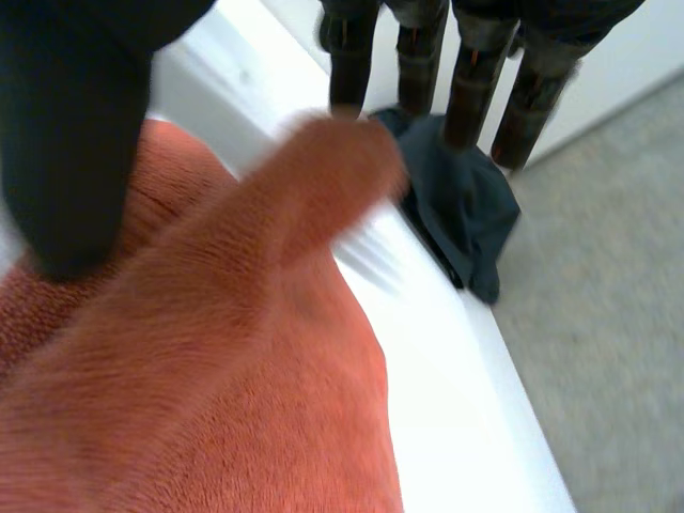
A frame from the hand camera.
measured distance the surface at <658, 251> to the dark garment at <460, 204> ... 315 mm
measured distance the surface at <227, 156> to the surface at <634, 323> ... 607 mm
measured distance the surface at <297, 81> to the surface at <576, 224> ... 533 mm
measured distance the surface at <493, 369> to the surface at <541, 338> ... 172 mm
depth to the dark garment at <460, 204> ... 587 mm
the surface at <541, 338> z distance from camera ... 671 mm
depth to the surface at <576, 224> ... 723 mm
